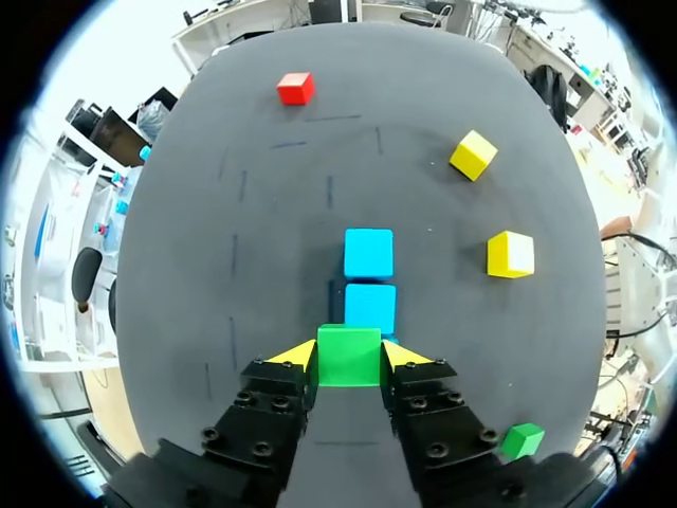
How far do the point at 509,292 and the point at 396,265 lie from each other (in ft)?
0.353

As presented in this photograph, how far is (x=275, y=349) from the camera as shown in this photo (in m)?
0.156

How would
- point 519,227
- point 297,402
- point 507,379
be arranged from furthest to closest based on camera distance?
point 519,227 > point 507,379 > point 297,402

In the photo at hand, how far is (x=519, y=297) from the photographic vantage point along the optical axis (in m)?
0.154

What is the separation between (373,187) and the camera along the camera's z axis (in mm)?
179

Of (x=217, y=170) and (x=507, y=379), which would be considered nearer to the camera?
(x=507, y=379)

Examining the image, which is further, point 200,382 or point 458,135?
point 458,135

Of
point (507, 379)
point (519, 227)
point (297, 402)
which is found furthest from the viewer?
point (519, 227)

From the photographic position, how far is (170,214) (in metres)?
0.186

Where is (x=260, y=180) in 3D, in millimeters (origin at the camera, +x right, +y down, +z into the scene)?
(-81, -73, 187)

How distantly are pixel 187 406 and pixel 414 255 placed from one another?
0.264 metres

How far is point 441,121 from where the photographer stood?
0.640ft

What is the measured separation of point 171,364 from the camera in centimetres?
15.3

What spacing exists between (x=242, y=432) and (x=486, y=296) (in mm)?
184

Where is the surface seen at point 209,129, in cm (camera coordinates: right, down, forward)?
(-17.9, -16.7, 21.1)

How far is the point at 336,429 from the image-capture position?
0.460 feet

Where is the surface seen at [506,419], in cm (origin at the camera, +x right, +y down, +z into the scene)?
(15.1, 15.4, 12.9)

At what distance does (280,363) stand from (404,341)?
104mm

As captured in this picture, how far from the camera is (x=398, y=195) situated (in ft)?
0.582

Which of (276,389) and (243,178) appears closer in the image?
(276,389)

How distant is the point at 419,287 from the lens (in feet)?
0.529

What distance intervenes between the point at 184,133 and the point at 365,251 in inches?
12.19

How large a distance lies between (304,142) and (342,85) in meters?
0.107
